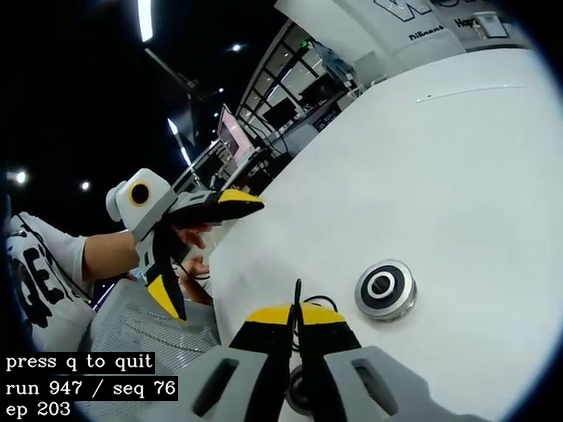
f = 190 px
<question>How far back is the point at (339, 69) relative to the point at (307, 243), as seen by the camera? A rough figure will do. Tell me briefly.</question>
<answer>The point at (339, 69) is 141cm farther back.</answer>
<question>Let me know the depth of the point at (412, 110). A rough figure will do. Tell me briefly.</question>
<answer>Roughly 28cm from the viewpoint.</answer>
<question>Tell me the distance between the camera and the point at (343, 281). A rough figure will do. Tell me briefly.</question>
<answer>Looks like 15cm.</answer>
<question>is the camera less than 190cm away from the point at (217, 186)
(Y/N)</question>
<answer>N</answer>
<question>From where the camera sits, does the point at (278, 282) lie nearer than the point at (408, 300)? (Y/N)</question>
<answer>N</answer>
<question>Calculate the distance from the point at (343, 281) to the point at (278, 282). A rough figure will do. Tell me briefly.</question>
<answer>It's about 9cm.</answer>
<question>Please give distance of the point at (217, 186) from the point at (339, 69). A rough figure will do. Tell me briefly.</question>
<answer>It comes to 296cm.</answer>
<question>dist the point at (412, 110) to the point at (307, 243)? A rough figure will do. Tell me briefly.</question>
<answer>Roughly 34cm.</answer>
